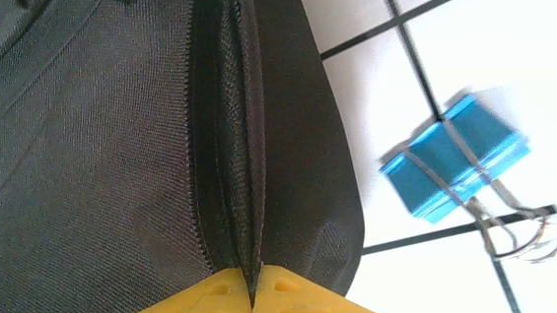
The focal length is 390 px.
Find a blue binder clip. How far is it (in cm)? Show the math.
Pixel: (459, 156)
Edges: (429, 126), (527, 251)
Apparent span = √((527 − 429)² + (251 − 126)²) = 159 px
True span ≈ 6.6 cm
Depth = focal length × true span / apparent span = 390 × 6.6 / 159 = 16.2 cm
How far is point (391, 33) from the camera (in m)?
0.184
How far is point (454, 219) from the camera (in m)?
0.176
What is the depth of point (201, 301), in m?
0.074
